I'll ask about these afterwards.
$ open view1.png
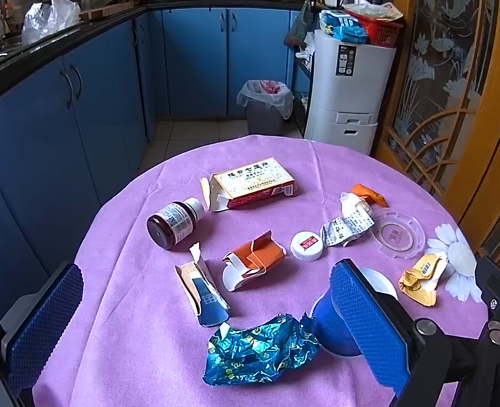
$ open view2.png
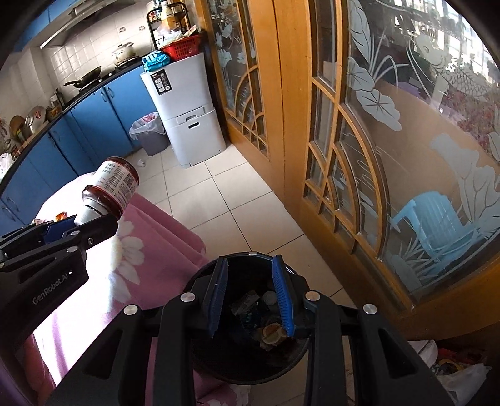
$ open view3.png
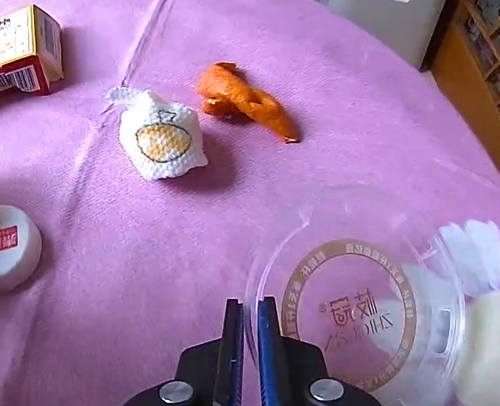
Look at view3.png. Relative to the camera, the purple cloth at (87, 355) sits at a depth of 14.7 cm.
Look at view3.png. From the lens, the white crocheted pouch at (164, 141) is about 17.3 cm away.
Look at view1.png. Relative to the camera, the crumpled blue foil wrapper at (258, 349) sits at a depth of 24.0 cm.
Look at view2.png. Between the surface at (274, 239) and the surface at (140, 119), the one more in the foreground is the surface at (274, 239).
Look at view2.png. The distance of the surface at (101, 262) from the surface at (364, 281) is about 65.3 cm.
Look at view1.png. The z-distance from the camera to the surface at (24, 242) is 47.0 cm.
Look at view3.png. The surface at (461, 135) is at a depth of 22.0 cm.
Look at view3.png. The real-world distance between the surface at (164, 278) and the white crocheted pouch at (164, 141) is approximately 5.7 cm.
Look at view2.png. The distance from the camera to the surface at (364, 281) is 50.4 cm.
